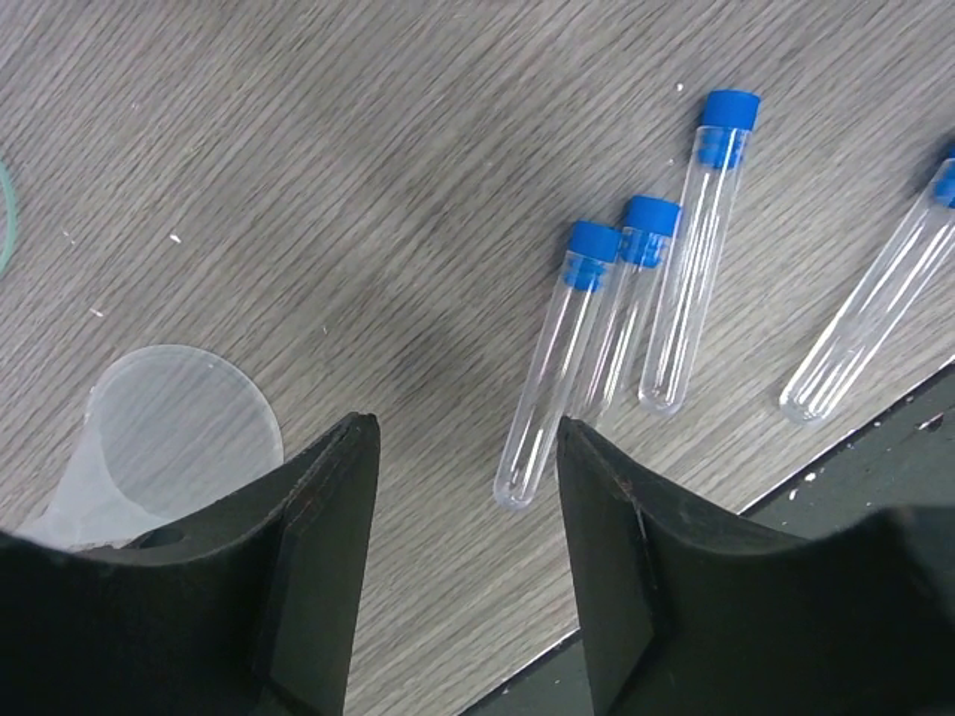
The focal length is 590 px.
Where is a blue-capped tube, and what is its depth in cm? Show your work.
Position in the image: (591, 252)
Edges: (510, 507), (600, 225)
Apparent size = √((600 - 510)² + (507 - 225)²) = 296 px
Real size ≈ 8.7 cm
Distance = focal length × real size / apparent size = 590 × 8.7 / 296 = 17.3 cm
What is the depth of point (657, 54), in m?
0.15
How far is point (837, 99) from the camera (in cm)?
14.8
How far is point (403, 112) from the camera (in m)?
0.16
